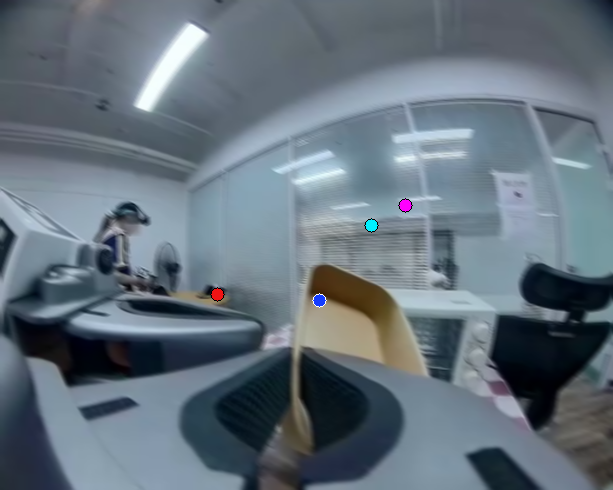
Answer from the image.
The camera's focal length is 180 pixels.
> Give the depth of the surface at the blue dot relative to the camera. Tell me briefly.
It's 184 millimetres away.
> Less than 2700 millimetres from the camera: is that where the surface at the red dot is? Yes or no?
Yes.
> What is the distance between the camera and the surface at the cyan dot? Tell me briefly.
It's about 1263 millimetres away.
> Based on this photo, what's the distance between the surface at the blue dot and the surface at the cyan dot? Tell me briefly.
Approximately 1191 millimetres.
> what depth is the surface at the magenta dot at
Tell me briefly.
I'd estimate 1144 millimetres.
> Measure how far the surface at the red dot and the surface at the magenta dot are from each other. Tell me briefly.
Close to 1903 millimetres.
